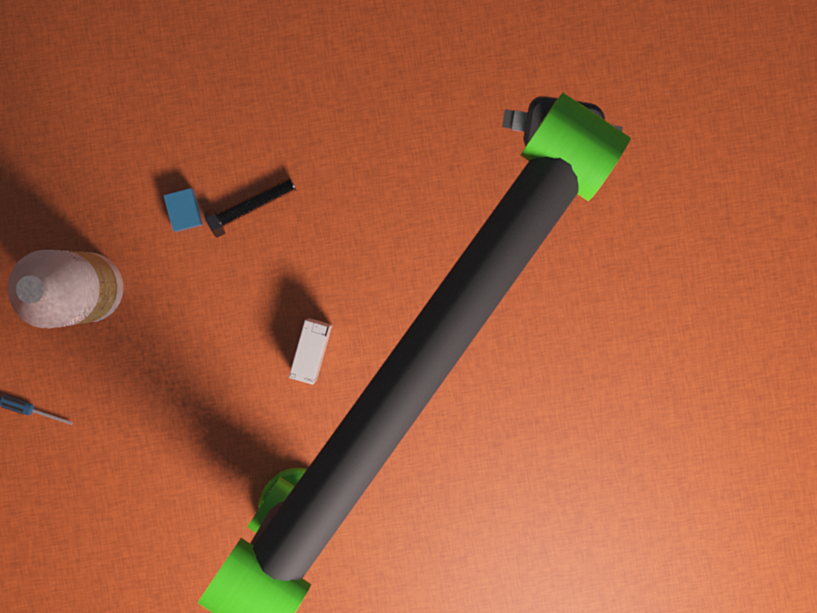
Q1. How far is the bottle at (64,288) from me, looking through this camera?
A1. 1.76 meters

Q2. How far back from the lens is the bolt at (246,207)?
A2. 2.00 meters

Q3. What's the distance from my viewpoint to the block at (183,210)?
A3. 1.99 meters

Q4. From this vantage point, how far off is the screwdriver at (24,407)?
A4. 2.01 meters

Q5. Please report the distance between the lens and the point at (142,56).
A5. 2.02 meters

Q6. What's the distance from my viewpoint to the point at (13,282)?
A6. 1.77 meters

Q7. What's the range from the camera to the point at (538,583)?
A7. 2.03 meters

